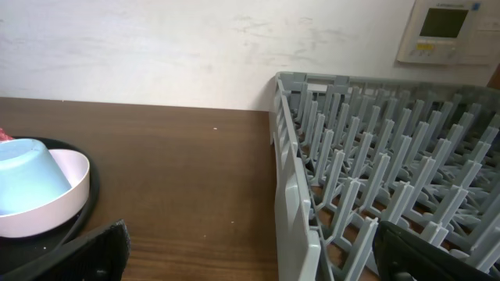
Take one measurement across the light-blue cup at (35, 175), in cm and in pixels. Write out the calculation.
Real size ~ 7.4 cm
Edges: (35, 140), (35, 208)
Apparent size = 208 - 140 = 68 px
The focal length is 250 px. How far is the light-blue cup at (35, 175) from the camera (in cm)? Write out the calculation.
Distance = focal length * real size / apparent size = 250 * 7.4 / 68 = 27.2 cm
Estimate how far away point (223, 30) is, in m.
0.53
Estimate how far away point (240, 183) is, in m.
0.39
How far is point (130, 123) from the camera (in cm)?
53.1
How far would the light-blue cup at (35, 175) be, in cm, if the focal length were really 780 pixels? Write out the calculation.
Distance = focal length * real size / apparent size = 780 * 7.4 / 68 = 84.9 cm
